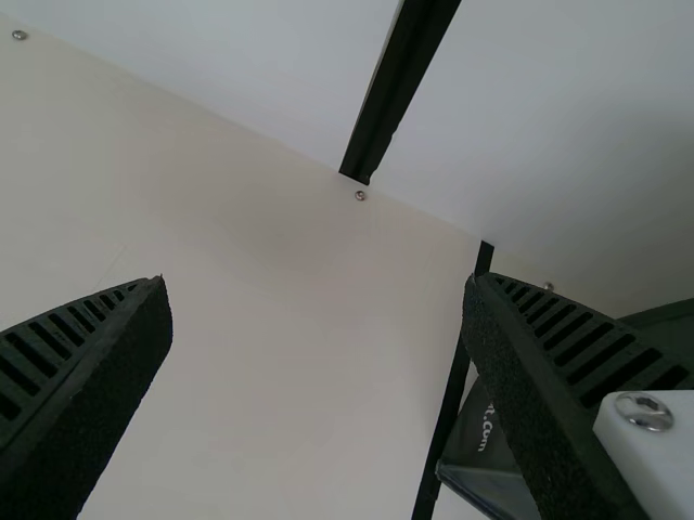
What distance separates the point at (x=105, y=272) from the camera? I need it in cm.
39.8
Does the gap between the lens and the point at (x=419, y=208) exceed 30 cm? (yes/no)
Yes.
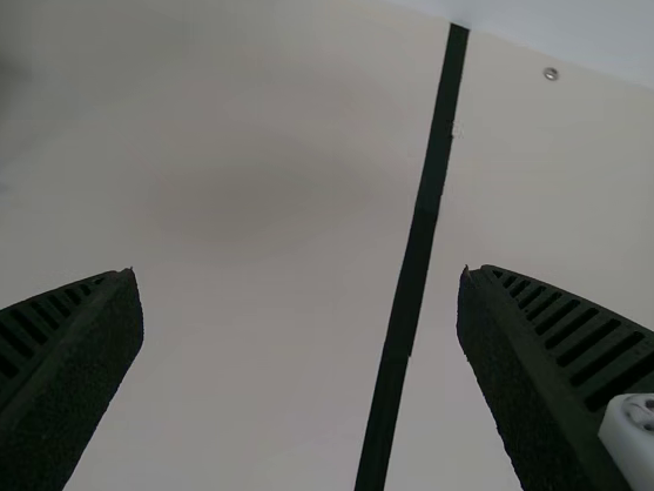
What distance separates the point at (x=224, y=56) from the camera? I need it in cm.
36.3
Does the gap between the lens and the white wall located at (x=592, y=14) exceed 24 cm? (yes/no)
Yes.
